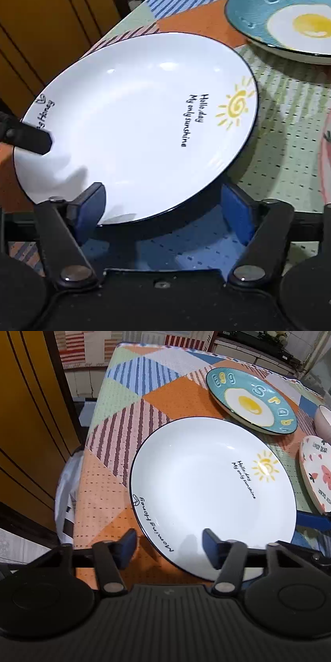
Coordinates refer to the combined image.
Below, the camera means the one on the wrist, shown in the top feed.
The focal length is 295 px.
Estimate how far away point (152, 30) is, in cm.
36.9
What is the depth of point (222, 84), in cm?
23.8
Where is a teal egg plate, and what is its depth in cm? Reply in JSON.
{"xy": [312, 18], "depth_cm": 29.4}
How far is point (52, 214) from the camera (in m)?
0.085
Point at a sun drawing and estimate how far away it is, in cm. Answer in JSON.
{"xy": [237, 103], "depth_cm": 21.5}
